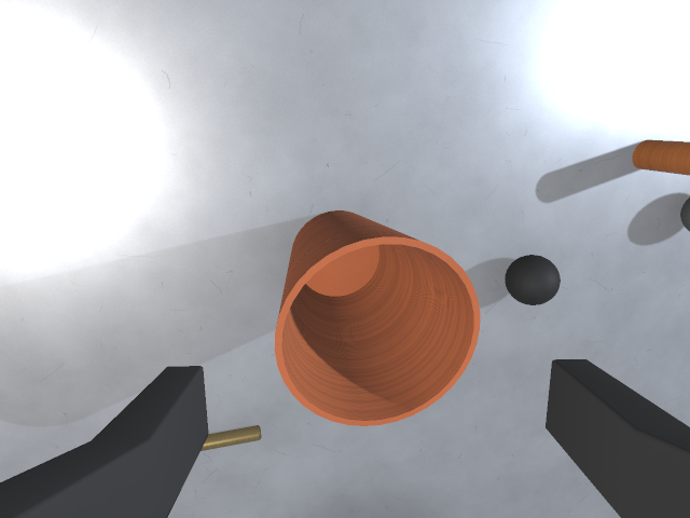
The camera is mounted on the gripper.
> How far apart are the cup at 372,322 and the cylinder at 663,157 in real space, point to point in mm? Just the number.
226
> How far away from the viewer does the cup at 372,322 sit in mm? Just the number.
254
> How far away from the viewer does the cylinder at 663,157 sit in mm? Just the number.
275
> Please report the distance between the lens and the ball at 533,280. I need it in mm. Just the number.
279
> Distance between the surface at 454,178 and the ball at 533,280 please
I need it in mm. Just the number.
88
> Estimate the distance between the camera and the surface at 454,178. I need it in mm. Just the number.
279
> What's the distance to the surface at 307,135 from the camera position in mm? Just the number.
253
